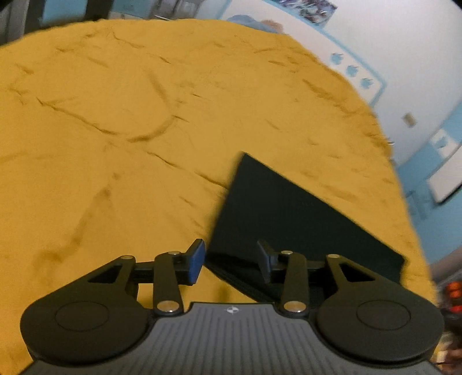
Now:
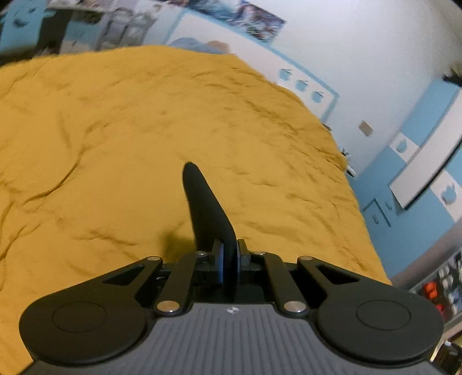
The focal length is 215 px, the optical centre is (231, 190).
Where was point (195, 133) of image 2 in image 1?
[270, 103]
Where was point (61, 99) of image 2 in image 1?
[143, 58]
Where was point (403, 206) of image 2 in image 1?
[439, 201]
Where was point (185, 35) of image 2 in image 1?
[240, 12]
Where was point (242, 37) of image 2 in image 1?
[295, 19]
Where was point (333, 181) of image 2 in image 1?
[382, 165]
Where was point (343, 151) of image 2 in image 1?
[388, 139]
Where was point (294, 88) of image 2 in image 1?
[344, 73]
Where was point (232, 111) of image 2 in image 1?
[293, 88]
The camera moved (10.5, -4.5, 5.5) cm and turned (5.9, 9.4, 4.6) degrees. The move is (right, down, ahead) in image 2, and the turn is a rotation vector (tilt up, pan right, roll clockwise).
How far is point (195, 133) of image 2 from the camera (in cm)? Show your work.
In image 1: (270, 103)
Lens distortion: too large to triangulate
Estimated depth: about 62.2 cm
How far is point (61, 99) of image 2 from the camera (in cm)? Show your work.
In image 1: (143, 58)
Lens distortion: too large to triangulate
Estimated depth: about 37.6 cm
